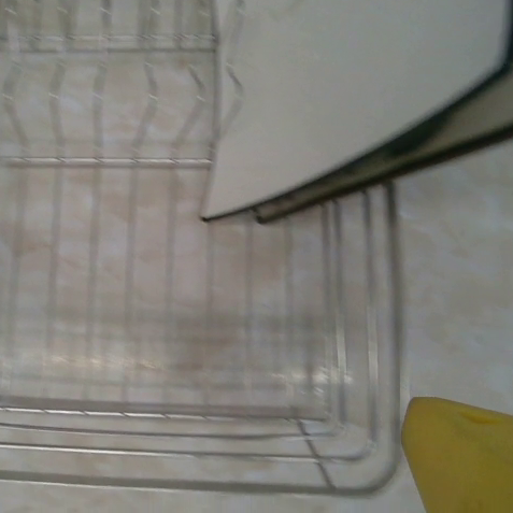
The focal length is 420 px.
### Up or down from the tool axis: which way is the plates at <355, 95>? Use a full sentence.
For pointing at the plates at <355, 95>, the required vertical shift in the gripper's frame is up.

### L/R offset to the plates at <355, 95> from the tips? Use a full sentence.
With respect to the gripper tips, the lateral displacement of the plates at <355, 95> is 0.075 m right.

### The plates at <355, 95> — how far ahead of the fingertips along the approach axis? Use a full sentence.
The approach-axis offset between the TCP and the plates at <355, 95> is 0.140 m.

